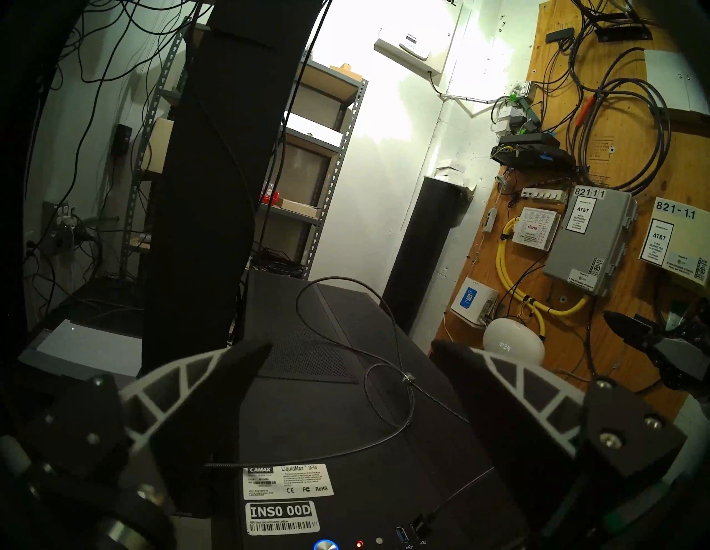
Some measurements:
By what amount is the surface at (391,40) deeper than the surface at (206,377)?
~137.1 centimetres
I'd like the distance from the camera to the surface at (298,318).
~47.7 centimetres
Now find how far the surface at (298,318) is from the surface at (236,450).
~28.1 centimetres
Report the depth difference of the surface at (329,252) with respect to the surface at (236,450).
~161.8 centimetres
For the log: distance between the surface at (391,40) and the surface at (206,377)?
~200.6 centimetres
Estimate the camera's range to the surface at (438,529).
~18.1 centimetres
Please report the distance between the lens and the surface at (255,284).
~56.9 centimetres
